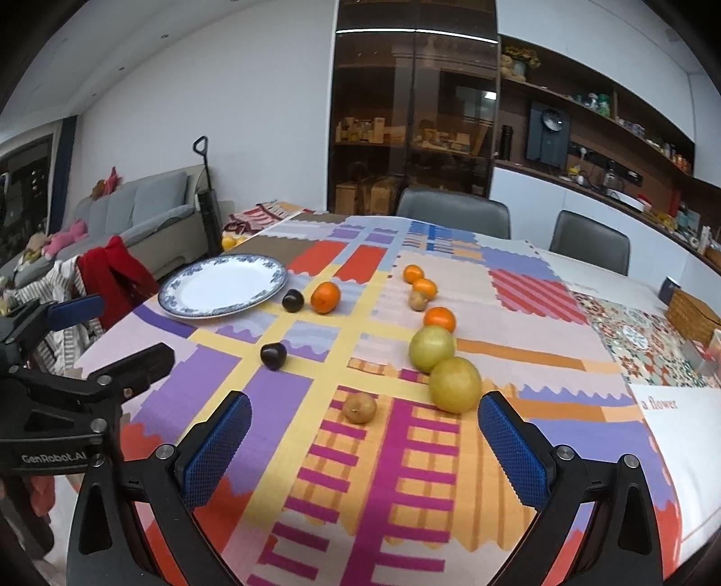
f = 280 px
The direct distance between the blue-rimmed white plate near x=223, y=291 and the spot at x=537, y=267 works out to 67 cm.
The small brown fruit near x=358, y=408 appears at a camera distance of 22 cm.
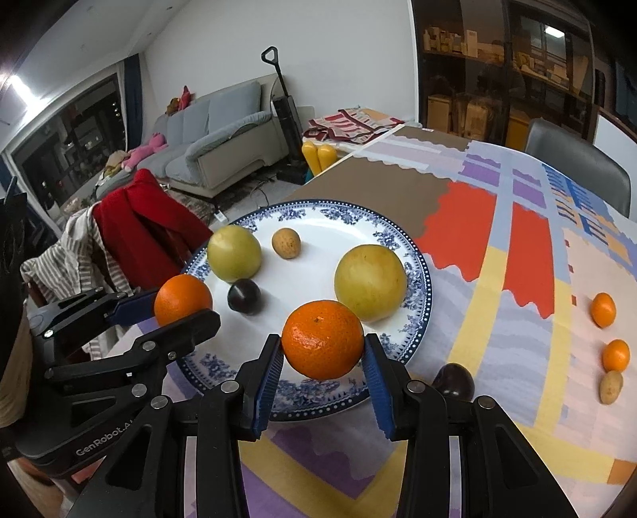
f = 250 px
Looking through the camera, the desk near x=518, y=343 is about 14 cm away.
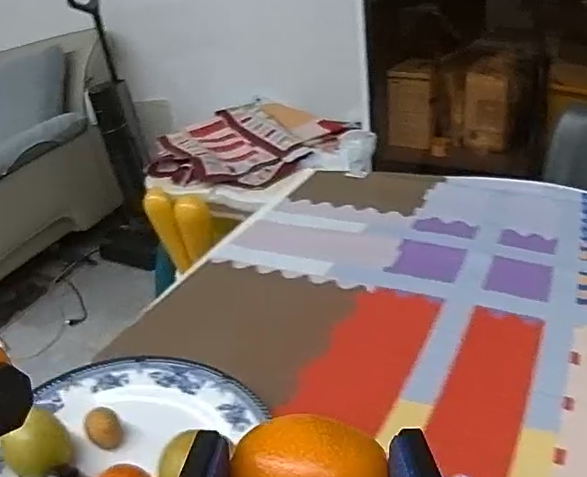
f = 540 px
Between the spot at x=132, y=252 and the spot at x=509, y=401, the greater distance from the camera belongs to the spot at x=132, y=252.
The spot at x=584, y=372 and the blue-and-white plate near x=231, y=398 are 25 cm apart.
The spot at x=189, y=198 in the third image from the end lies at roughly 179 cm from the camera.
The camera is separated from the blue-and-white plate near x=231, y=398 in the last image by 35 cm.
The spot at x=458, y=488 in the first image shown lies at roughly 17 cm from the camera.
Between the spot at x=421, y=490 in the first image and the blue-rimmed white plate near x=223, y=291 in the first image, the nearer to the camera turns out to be the spot at x=421, y=490 in the first image.
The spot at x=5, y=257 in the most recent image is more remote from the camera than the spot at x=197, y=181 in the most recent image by 41 cm.
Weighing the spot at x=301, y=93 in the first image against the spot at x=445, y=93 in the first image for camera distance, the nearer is the spot at x=445, y=93 in the first image.
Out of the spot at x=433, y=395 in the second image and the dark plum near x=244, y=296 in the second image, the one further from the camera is the dark plum near x=244, y=296 in the second image.
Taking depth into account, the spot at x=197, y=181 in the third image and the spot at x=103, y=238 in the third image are 105 cm apart.
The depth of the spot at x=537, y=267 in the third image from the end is 58 cm.
